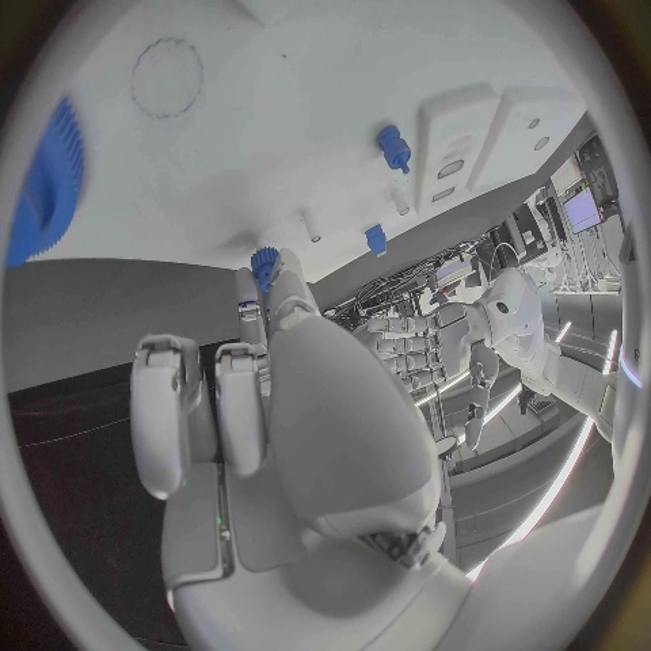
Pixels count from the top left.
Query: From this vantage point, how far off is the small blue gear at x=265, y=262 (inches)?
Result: 4.7 inches
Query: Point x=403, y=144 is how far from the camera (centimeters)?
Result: 6.9 centimeters
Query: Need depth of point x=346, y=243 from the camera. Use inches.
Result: 7.6 inches
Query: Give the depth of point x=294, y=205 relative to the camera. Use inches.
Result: 4.3 inches
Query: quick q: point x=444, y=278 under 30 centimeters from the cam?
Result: No
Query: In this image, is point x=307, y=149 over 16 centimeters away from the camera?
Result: No
